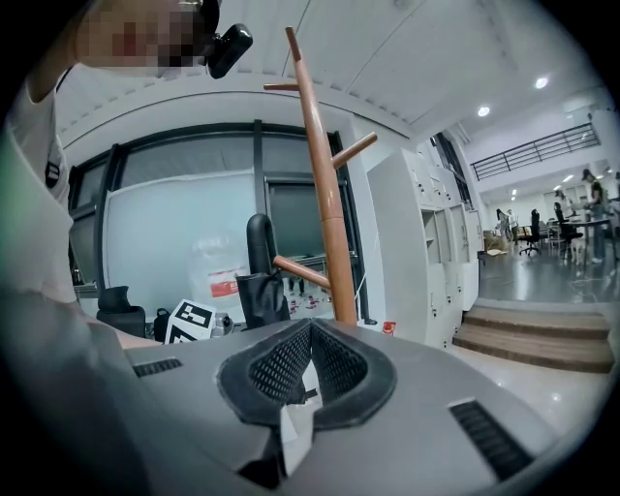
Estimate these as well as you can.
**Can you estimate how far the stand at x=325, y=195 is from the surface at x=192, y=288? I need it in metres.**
0.68

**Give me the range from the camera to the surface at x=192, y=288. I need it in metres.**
0.52

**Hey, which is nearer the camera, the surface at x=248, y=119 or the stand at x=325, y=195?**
stand at x=325, y=195

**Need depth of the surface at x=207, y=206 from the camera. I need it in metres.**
1.13

